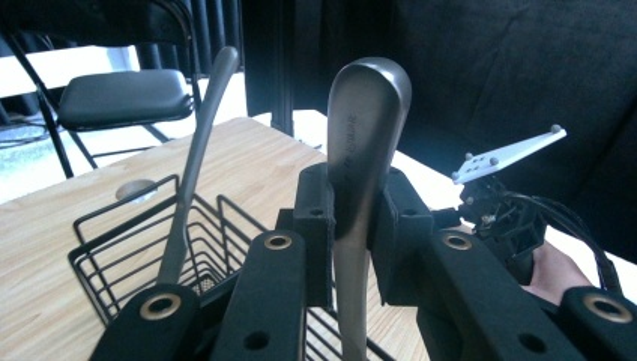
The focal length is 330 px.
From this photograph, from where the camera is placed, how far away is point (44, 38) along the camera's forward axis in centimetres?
149.4

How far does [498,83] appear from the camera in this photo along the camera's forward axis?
39.76 inches

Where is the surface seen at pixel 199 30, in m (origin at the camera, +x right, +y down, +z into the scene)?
(-0.776, -0.973, 2.105)

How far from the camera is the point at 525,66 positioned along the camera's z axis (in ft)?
3.09

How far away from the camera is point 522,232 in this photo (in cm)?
27.2

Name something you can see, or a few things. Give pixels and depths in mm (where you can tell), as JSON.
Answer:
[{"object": "metal utensil handle", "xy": [362, 158], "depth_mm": 84}, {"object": "black wire basket", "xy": [113, 260]}]

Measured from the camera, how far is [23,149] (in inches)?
59.77

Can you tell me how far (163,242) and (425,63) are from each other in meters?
1.08

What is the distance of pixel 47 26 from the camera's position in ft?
2.56

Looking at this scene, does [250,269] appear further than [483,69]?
No

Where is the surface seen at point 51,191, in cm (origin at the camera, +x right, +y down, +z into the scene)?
(-33.8, 1.4, 40.9)

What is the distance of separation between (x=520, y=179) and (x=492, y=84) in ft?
1.07

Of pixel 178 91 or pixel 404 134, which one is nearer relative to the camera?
pixel 178 91

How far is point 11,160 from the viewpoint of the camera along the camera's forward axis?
57.17 inches

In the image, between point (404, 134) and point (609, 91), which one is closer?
point (609, 91)

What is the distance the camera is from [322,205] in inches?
3.20

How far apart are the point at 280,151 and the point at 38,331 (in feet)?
1.15

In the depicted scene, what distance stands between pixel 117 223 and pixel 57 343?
5.50 inches
